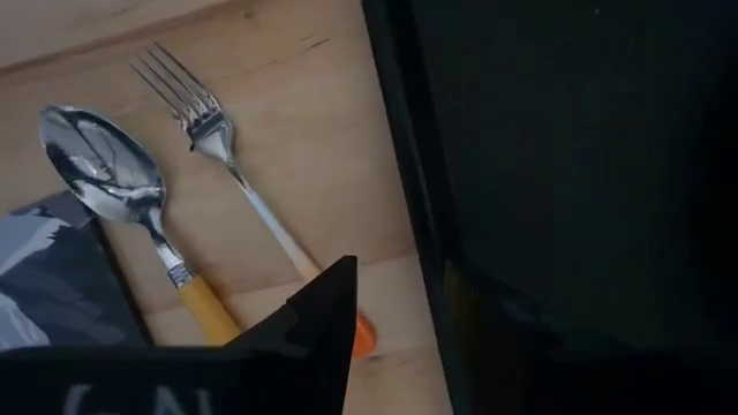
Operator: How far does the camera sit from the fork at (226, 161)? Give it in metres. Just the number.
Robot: 0.175
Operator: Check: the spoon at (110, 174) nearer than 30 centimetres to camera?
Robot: yes
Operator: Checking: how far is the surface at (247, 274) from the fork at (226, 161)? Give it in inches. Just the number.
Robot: 2.2
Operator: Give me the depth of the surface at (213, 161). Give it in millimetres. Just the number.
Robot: 176
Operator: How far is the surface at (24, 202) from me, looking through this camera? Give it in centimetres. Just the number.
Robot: 17.8
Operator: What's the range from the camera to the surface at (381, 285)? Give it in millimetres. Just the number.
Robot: 181
